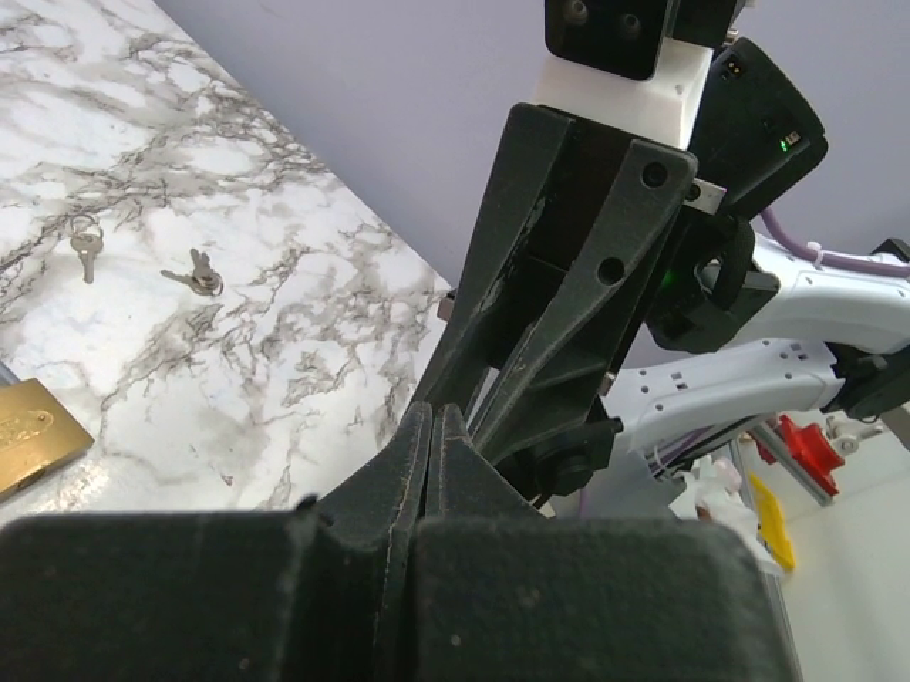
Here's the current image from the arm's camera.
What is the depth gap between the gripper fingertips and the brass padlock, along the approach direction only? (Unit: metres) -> 0.074
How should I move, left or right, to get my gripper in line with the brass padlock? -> left
